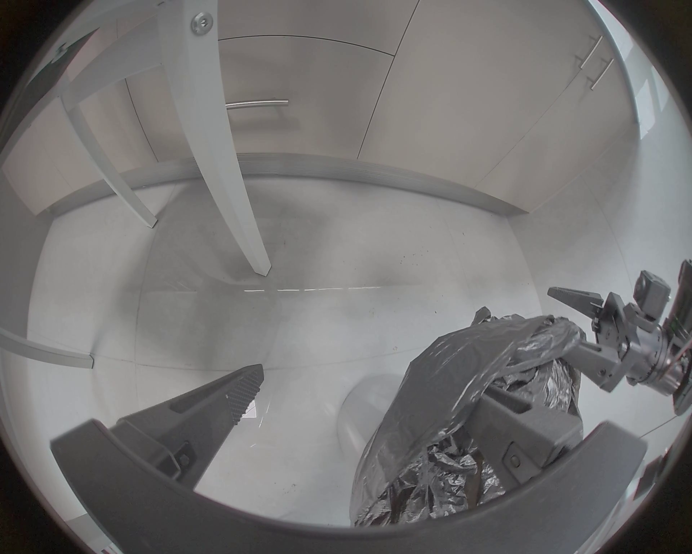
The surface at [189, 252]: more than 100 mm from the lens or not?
yes
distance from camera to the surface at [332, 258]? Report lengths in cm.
approx. 39.9 cm
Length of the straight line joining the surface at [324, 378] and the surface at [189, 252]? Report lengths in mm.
approx. 378 mm
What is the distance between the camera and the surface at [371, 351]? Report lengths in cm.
approx. 34.8 cm
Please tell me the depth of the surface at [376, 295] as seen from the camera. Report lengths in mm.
approx. 392 mm
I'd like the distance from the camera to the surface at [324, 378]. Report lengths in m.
approx. 0.309 m
